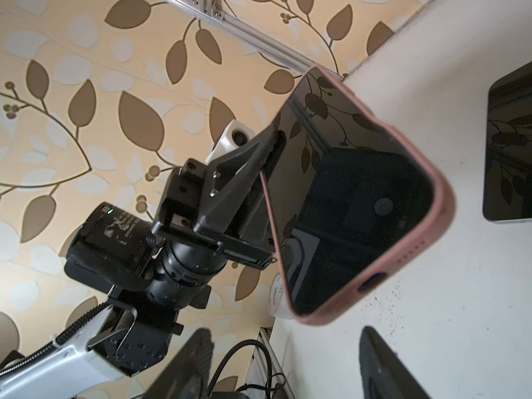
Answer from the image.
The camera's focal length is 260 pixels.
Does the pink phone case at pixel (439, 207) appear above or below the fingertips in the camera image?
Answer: above
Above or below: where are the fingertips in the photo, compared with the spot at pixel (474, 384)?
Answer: above
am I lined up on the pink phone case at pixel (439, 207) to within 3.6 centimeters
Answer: nope
